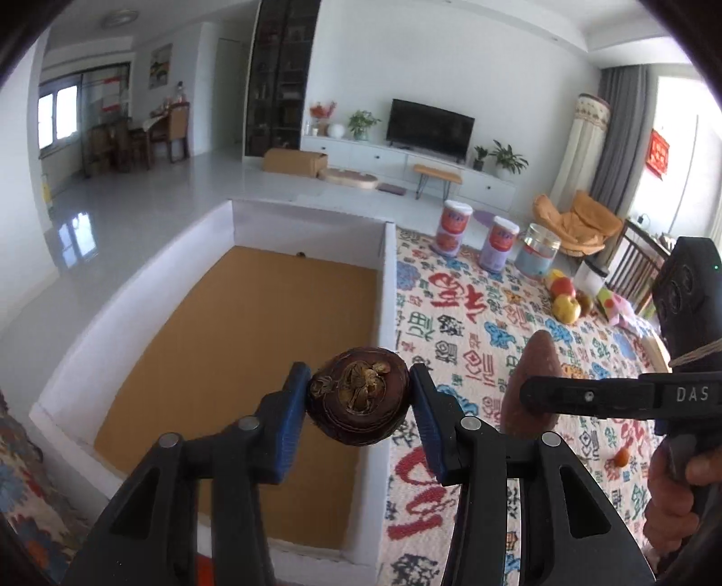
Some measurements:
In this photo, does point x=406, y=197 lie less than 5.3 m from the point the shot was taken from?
Yes.
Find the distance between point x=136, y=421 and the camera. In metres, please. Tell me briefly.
The depth of point x=136, y=421 is 0.21 m.
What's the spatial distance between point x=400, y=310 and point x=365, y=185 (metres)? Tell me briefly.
The distance separating point x=400, y=310 and point x=365, y=185 is roughly 2.39 m.
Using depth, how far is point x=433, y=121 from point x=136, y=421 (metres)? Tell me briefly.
The distance from point x=433, y=121 to point x=136, y=421 is 3.10 m.
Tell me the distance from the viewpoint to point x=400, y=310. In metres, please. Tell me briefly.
The picture puts point x=400, y=310 at a depth of 0.44 m.
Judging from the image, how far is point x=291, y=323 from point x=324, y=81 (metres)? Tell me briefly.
The straight-line distance between point x=291, y=323 and point x=324, y=81 is 3.15 m.
